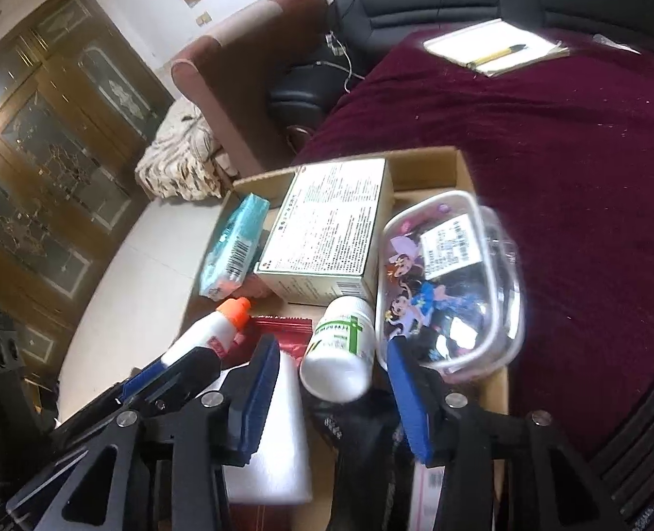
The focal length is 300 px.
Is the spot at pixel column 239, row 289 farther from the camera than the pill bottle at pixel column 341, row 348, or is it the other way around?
The spot at pixel column 239, row 289.

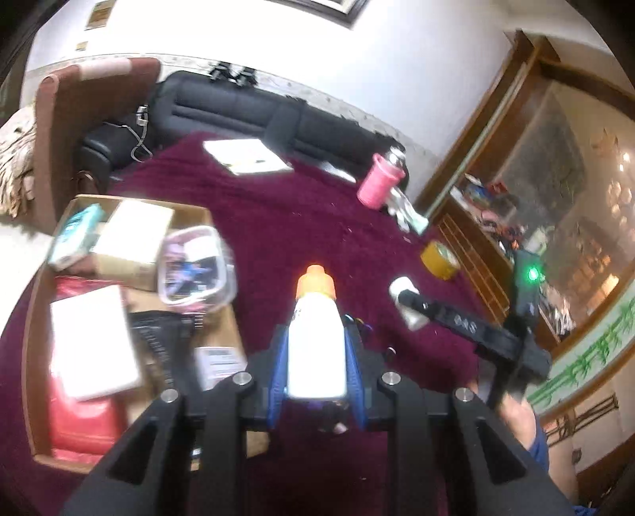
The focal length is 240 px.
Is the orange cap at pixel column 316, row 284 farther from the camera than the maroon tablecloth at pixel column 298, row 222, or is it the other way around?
The maroon tablecloth.

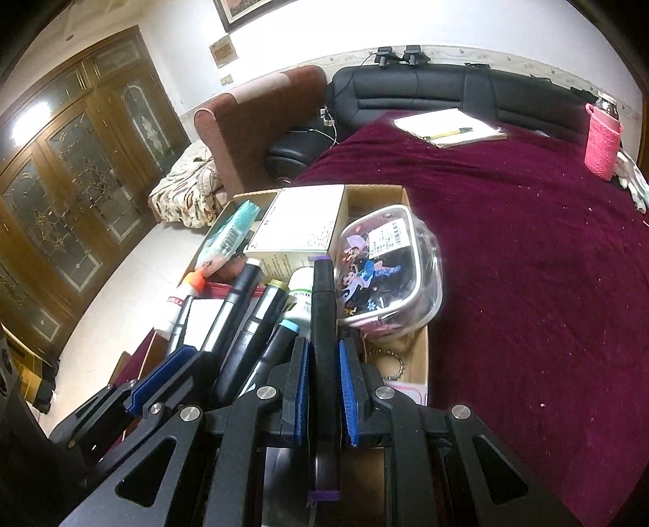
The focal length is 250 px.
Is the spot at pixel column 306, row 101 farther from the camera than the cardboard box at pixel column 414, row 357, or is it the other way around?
The spot at pixel column 306, row 101.

